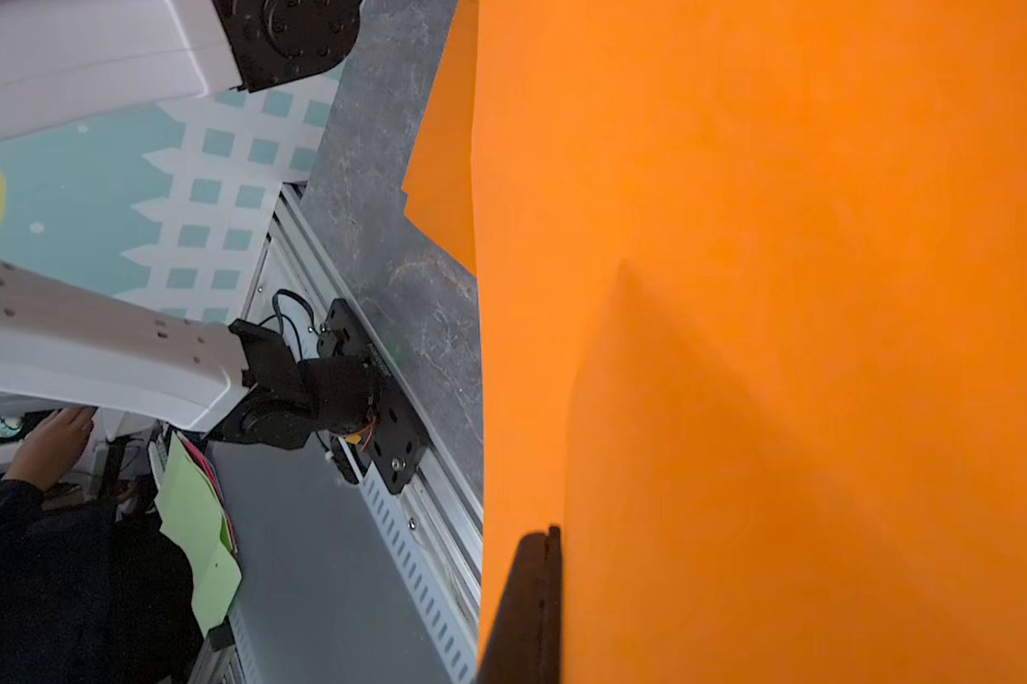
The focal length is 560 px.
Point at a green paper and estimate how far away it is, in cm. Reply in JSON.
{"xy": [189, 504], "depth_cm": 81.8}
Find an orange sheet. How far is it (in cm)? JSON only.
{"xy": [439, 210], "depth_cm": 49.4}
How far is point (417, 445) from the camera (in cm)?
48.6
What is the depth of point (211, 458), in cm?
82.5
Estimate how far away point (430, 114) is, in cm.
51.2
